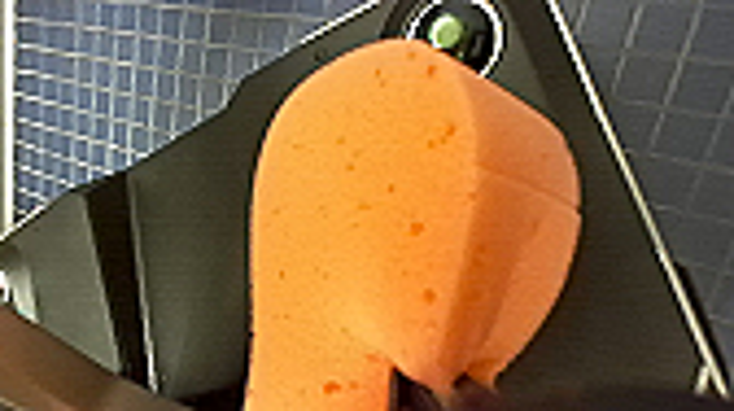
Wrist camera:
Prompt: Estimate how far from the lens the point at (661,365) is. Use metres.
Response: 0.185 meters.

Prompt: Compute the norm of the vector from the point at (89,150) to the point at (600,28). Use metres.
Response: 0.868 meters.

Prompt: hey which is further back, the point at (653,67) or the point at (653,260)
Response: The point at (653,67).

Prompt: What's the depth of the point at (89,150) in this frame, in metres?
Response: 0.751 meters.

